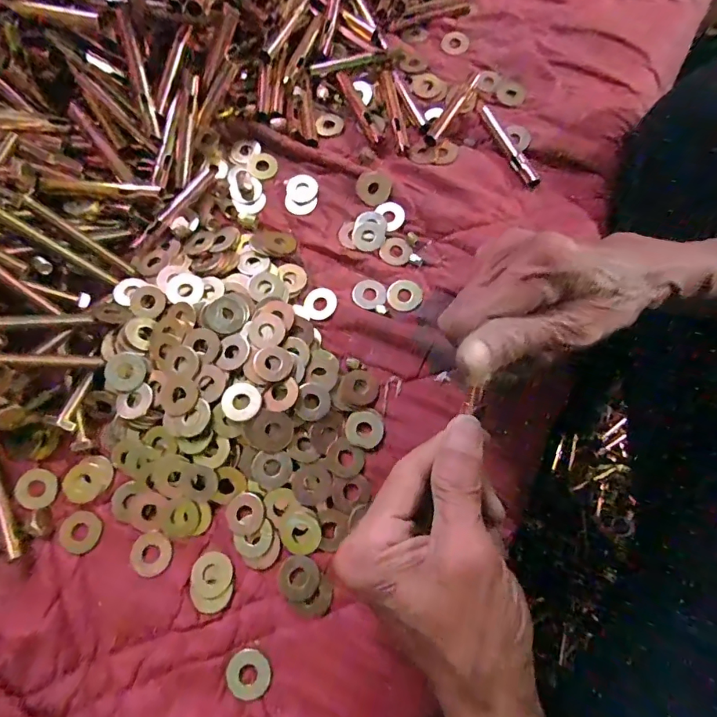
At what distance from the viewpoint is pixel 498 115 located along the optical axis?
1.262 ft

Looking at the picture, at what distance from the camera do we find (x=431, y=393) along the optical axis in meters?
0.31

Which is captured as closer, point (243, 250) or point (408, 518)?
point (408, 518)

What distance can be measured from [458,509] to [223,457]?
0.497ft

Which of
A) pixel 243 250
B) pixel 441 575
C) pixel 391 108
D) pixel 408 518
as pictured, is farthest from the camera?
pixel 391 108

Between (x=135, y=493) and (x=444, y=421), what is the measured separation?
7.99 inches

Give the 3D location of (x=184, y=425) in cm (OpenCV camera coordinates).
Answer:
(-10.9, 4.2, 28.0)

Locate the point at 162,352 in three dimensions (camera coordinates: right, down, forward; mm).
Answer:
(-130, -4, 299)

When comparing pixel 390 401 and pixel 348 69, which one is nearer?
pixel 390 401

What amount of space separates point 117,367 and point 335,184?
0.21 meters

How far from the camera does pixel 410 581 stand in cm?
18.6

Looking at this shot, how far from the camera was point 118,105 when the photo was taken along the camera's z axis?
33.3 cm

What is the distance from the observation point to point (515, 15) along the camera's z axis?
1.391 ft

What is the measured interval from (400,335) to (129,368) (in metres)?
0.18

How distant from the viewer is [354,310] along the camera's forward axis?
326mm

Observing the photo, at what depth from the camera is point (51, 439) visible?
0.29 m

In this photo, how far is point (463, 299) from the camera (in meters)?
0.24

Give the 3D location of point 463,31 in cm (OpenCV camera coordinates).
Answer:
(9.8, -30.6, 42.0)

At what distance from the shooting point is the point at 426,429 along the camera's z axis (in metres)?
0.30

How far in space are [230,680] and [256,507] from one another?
9.3 centimetres

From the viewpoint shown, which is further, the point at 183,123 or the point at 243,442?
the point at 183,123

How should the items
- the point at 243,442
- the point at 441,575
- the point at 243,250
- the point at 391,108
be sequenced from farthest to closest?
the point at 391,108
the point at 243,250
the point at 243,442
the point at 441,575

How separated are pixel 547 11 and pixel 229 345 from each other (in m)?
0.43
